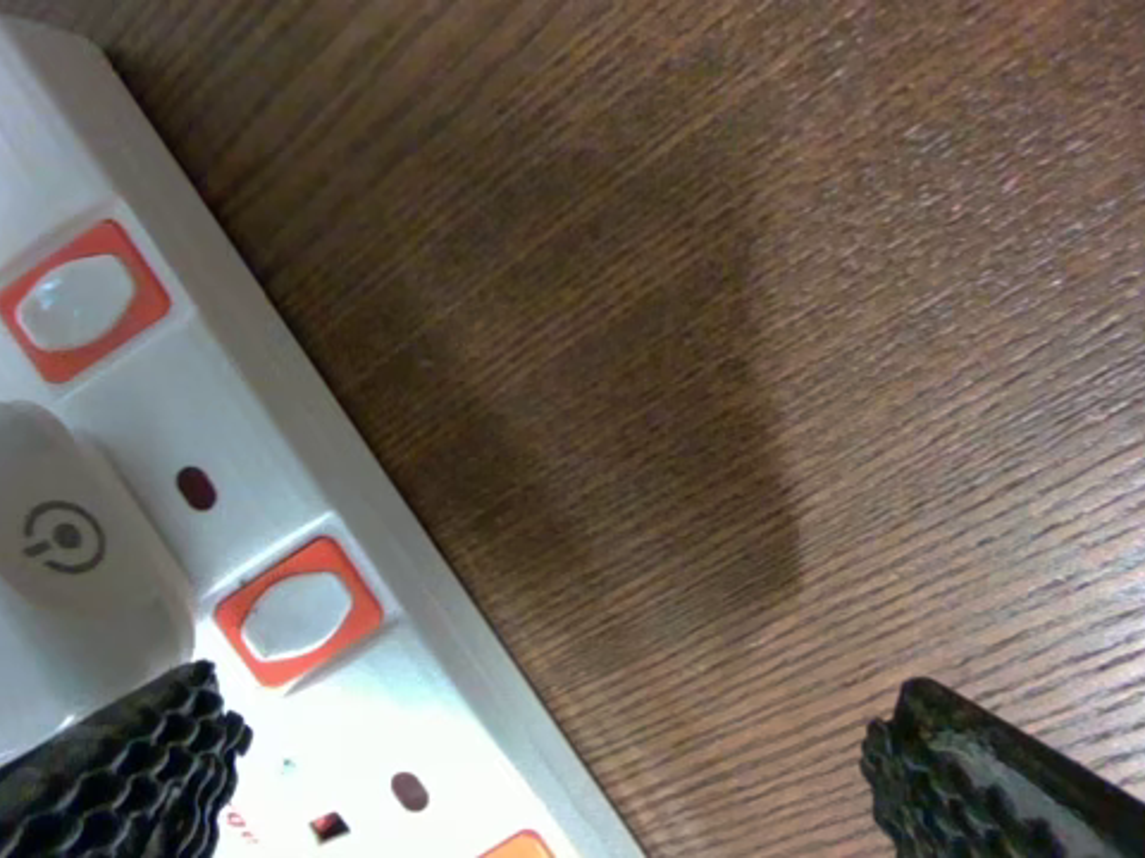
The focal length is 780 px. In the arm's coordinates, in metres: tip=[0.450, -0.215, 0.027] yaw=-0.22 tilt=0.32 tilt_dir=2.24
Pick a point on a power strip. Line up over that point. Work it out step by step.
Power strip: at (215, 408)
Spot straight below the gripper: (612, 597)
Offset right in the image ~ -0.054 m
Offset up in the image ~ 0.033 m
Image right, in the arm's axes = (cos(yaw), sin(yaw)) = (cos(-0.22), sin(-0.22)) = (0.976, -0.218)
Image up, in the arm's axes = (-sin(yaw), cos(yaw)) = (0.218, 0.976)
Move = offset right * image right + offset up * image up = -0.054 * (0.976, -0.218) + 0.033 * (0.218, 0.976) = (-0.046, 0.044) m
Goal = tip + move = (0.450, -0.215) + (-0.046, 0.044) = (0.404, -0.171) m
Distance to move = sqrt((-0.046)**2 + 0.044**2) = 0.064 m
Lined up to begin with (within 0.02 m)? 0.064 >= 0.02, so no
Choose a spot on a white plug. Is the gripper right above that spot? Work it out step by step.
White plug: at (1, 561)
Spot straight below the gripper: (612, 597)
Offset right in the image ~ -0.058 m
Offset up in the image ~ 0.022 m
Image right, in the arm's axes = (cos(yaw), sin(yaw)) = (cos(-0.22), sin(-0.22)) = (0.976, -0.218)
Image up, in the arm's axes = (-sin(yaw), cos(yaw)) = (0.218, 0.976)
Move = offset right * image right + offset up * image up = -0.058 * (0.976, -0.218) + 0.022 * (0.218, 0.976) = (-0.052, 0.034) m
Goal = tip + move = (0.450, -0.215) + (-0.052, 0.034) = (0.398, -0.181) m
Distance to move = sqrt((-0.052)**2 + 0.034**2) = 0.062 m
Lined up (within 0.02 m)? 0.062 >= 0.02, so no
